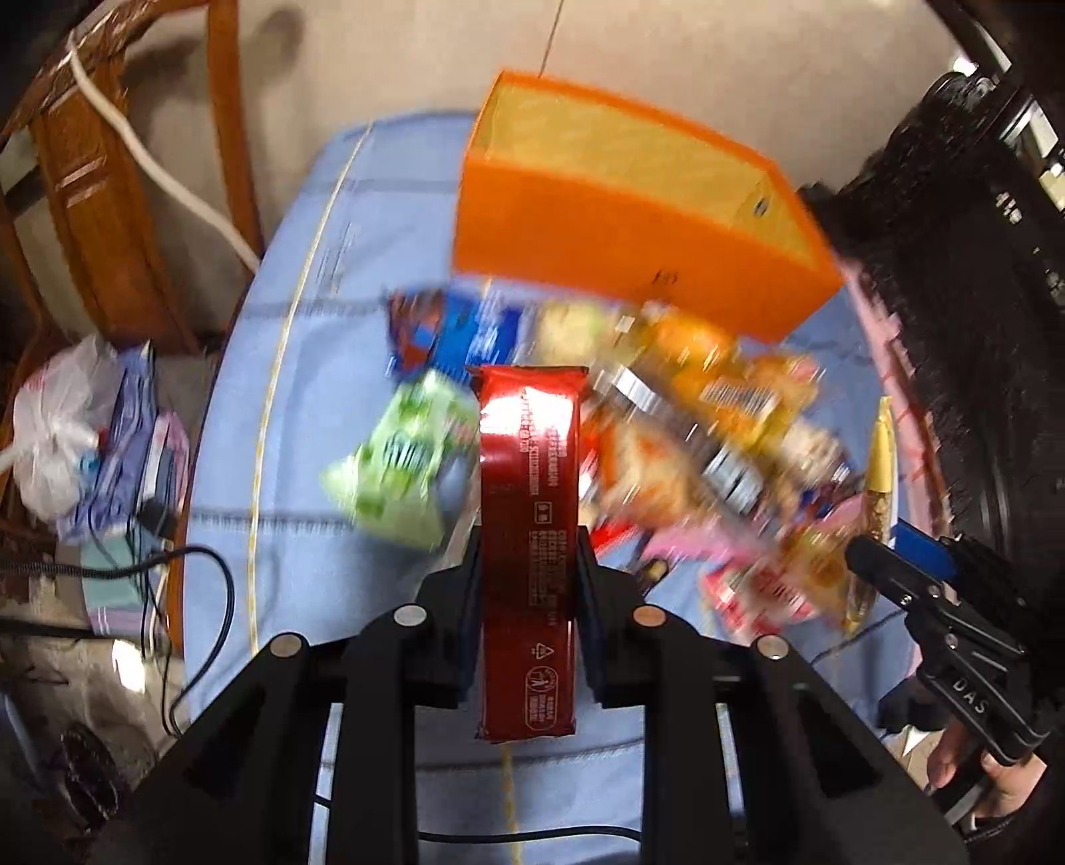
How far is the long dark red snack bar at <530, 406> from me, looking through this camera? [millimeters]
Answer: 105 mm
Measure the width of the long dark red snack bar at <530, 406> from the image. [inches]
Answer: 1.0 in
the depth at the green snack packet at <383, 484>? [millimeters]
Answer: 236 mm
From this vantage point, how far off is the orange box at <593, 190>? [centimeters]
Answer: 23.3 cm
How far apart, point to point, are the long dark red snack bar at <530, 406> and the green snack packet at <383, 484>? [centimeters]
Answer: 16.1 cm
